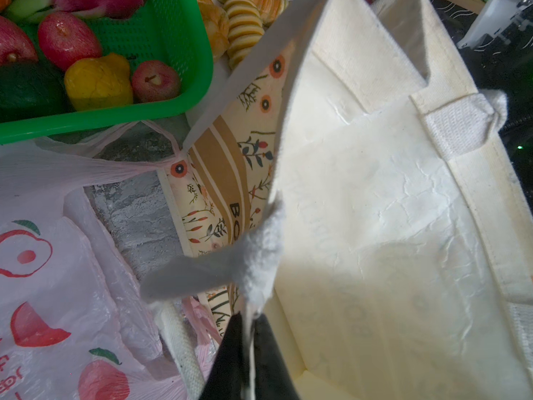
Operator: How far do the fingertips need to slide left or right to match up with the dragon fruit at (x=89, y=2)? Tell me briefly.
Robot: About 18.2cm left.
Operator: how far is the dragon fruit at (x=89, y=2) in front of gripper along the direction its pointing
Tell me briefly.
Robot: 28.1cm forward.
